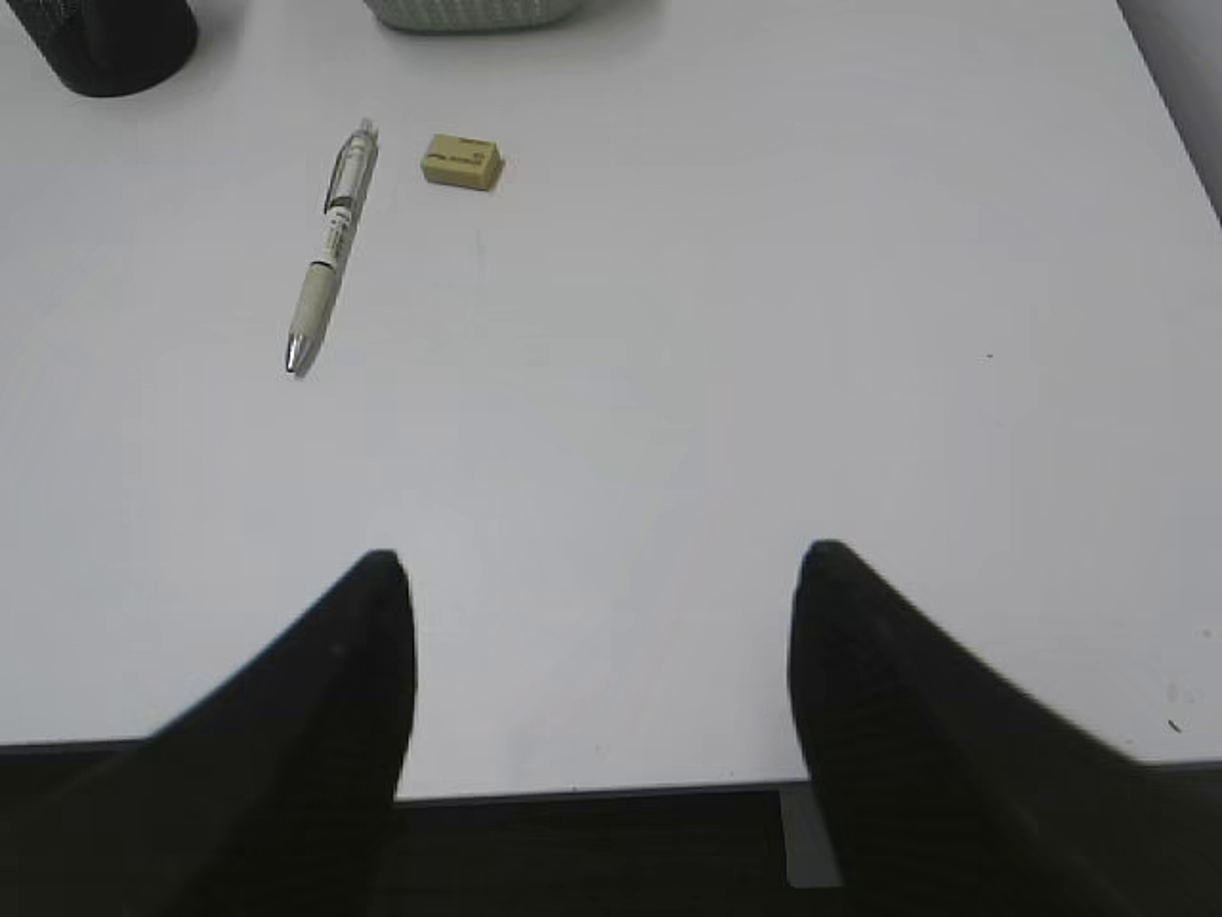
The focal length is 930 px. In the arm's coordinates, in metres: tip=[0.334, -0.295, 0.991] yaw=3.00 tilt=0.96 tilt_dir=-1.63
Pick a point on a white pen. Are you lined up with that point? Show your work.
White pen: pixel (358, 153)
Spot straight below the gripper: (666, 826)
Offset right in the picture: about -0.133 m
Offset up in the picture: about 0.297 m
Picture right, in the arm's axes = (cos(yaw), sin(yaw)) = (cos(3.00), sin(3.00)) = (-0.990, 0.141)
Picture up, in the arm's axes = (-sin(yaw), cos(yaw)) = (-0.141, -0.990)
Move = offset right * picture right + offset up * picture up = -0.133 * (-0.990, 0.141) + 0.297 * (-0.141, -0.990) = (0.090, -0.313) m
Goal = tip + move = (0.334, -0.295) + (0.090, -0.313) = (0.424, -0.608) m
Distance to move = sqrt(0.090^2 + (-0.313)^2) = 0.326 m
Lined up (within 0.02 m)? 0.326 >= 0.02, so no
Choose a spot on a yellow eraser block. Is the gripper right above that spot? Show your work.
Yellow eraser block: pixel (455, 161)
Spot straight below the gripper: (666, 826)
Offset right in the picture: about -0.085 m
Offset up in the picture: about 0.284 m
Picture right, in the arm's axes = (cos(yaw), sin(yaw)) = (cos(3.00), sin(3.00)) = (-0.990, 0.141)
Picture up, in the arm's axes = (-sin(yaw), cos(yaw)) = (-0.141, -0.990)
Move = offset right * picture right + offset up * picture up = -0.085 * (-0.990, 0.141) + 0.284 * (-0.141, -0.990) = (0.044, -0.293) m
Goal = tip + move = (0.334, -0.295) + (0.044, -0.293) = (0.378, -0.588) m
Distance to move = sqrt(0.044^2 + (-0.293)^2) = 0.296 m
Lined up (within 0.02 m)? 0.296 >= 0.02, so no
